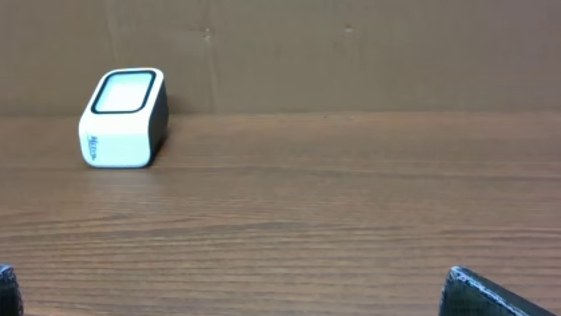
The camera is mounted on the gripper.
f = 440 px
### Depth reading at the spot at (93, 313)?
0.324 metres.

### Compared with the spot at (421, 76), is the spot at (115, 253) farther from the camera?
No.

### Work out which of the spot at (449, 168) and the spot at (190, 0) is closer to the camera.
The spot at (449, 168).

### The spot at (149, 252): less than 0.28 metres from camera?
No.

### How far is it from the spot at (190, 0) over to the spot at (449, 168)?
0.388 metres.

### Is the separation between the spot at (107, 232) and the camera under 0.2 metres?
No.

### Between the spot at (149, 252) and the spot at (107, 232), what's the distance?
0.058 metres.

